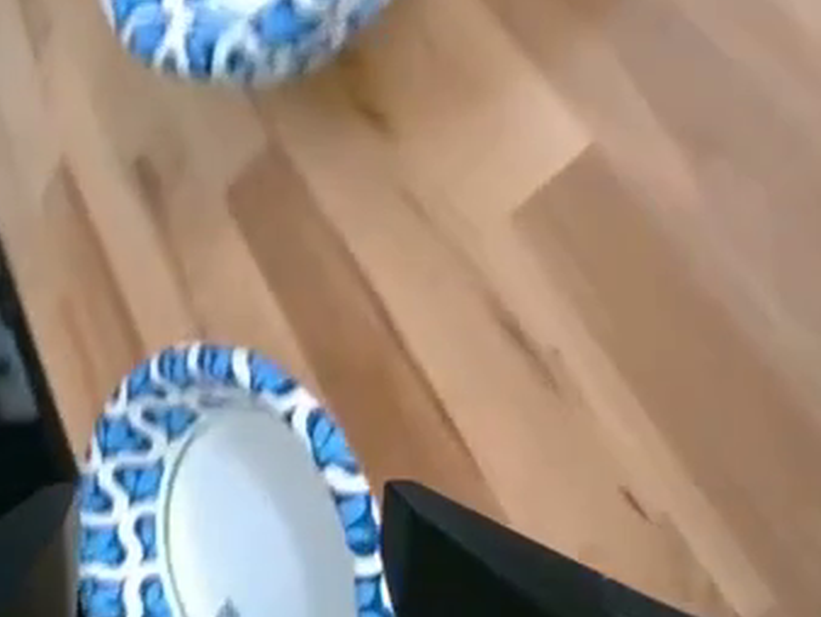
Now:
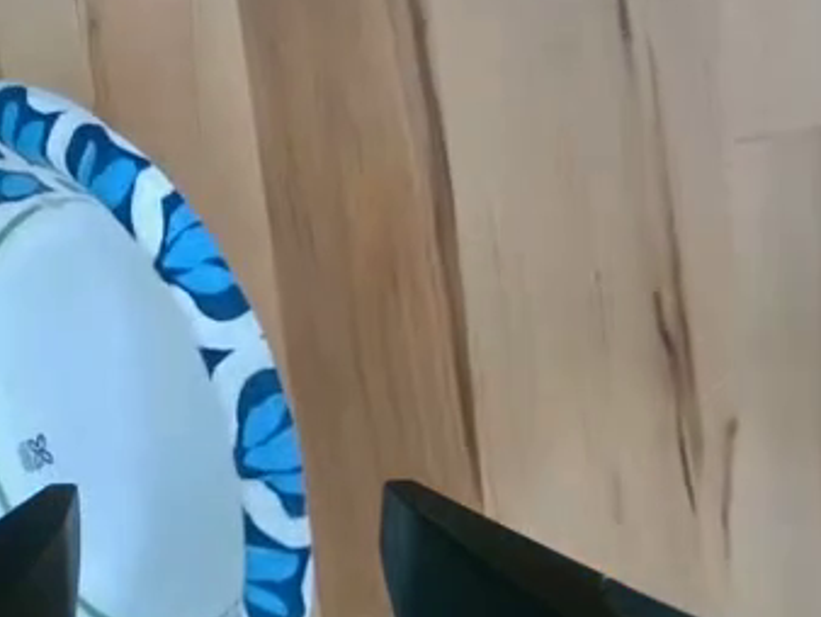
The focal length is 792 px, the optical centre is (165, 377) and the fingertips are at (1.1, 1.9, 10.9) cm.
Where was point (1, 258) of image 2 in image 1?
[177, 485]
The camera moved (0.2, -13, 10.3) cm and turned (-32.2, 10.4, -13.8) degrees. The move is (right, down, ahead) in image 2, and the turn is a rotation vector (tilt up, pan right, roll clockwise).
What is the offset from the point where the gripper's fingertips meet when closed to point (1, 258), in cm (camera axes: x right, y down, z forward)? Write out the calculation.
Match in image 1: (177, 485)
Lens distortion: small
Without the rotation = (177, 485) rotated by (32.2, -10.4, 13.8) degrees = (54, -1)
Parallax in y = -1 - 258 = -259 px
Pixels from centre = -1 - 377 = -378 px
Depth = (focal length * move down - pixels from centre * move ahead) / parallax = (792 * (-13) - (-378) * 10.3) / (-259) = (-10296 - (-3893.4)) / (-259) = -6402.6 / (-259) = 24.7 cm
Right of the camera = (x - centre x) * depth / focal length = (1 - 165) * 24.7 / 792 = -5.1 cm
Down from the camera = (y - centre y) * depth / focal length = (258 - 377) * 24.7 / 792 = -3.7 cm
Offset = (right, down, depth) - fingertips = (-5.1, -3.7, 24.7) - (1.1, 1.9, 10.9) = (-6.2, -5.6, 13.8) cm
Would the fingertips close on that exact spot? no
